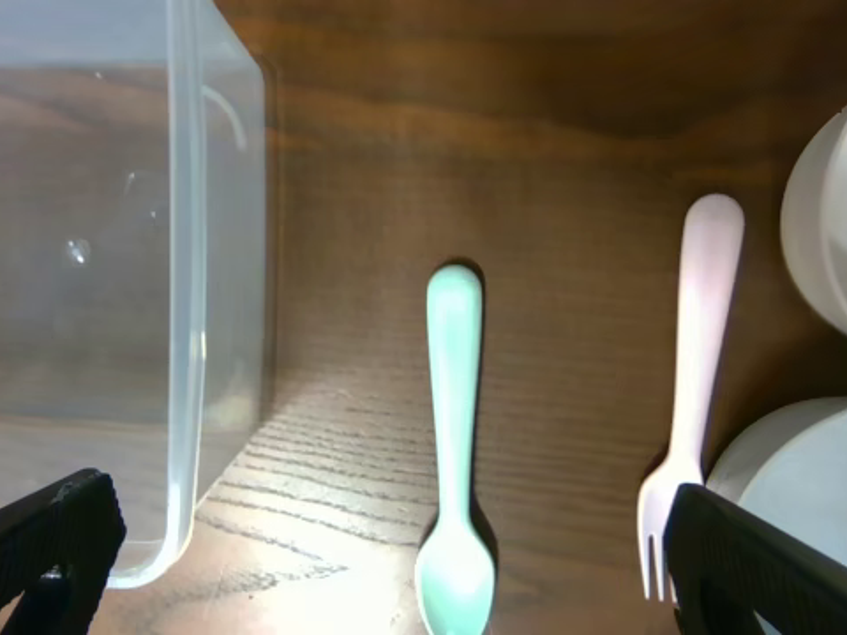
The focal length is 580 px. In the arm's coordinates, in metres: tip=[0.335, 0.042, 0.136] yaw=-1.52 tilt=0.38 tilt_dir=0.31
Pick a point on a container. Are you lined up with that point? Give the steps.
Container: at (46, 124)
Spot straight below the gripper: (422, 377)
Gap right in the picture ≈ -0.166 m
Gap up in the picture ≈ 0.110 m
Picture right, in the arm's axes = (cos(yaw), sin(yaw)) = (cos(-1.52), sin(-1.52)) = (0.051, -0.999)
Picture up, in the arm's axes = (-sin(yaw), cos(yaw)) = (0.999, 0.051)
Move = gap right × picture right + gap up × picture up = -0.166 × (0.051, -0.999) + 0.110 × (0.999, 0.051) = (0.101, 0.171) m
New position = tip + move = (0.335, 0.042) + (0.101, 0.171) = (0.436, 0.213) m
Length of the move = √(0.101² + 0.171²) = 0.199 m
Lined up (within 0.02 m)? 0.199 ≥ 0.02, so no
